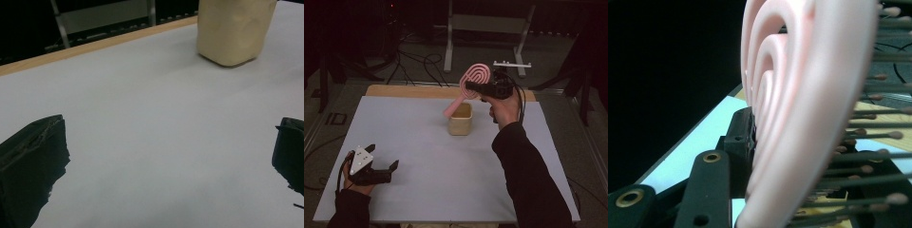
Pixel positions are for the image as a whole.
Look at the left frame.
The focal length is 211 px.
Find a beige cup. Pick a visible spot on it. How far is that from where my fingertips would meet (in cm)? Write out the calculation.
Where the fingertips would meet: at (167, 130), depth: about 11.4 cm
Beige cup: at (234, 29), depth: about 27.3 cm
Forward = object depth - fingertip depth = 27.3 - 11.4 = 15.9 cm
Right of the fingertips: about 10.1 cm
Down from the fingertips: about -12.1 cm
Total distance = sqrt(forward^2 + right^2 + down^2) = sqrt(15.9^2 + 10.1^2 + (-12.1)^2) = 22.4 cm
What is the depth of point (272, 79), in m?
0.287
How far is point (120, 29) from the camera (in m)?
1.953
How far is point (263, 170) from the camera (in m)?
0.182
